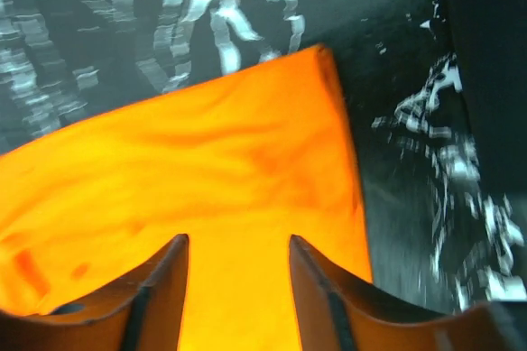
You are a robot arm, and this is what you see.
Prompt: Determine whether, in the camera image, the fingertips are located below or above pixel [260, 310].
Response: above

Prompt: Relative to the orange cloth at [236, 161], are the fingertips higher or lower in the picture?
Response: lower

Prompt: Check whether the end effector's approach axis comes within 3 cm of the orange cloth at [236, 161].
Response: no

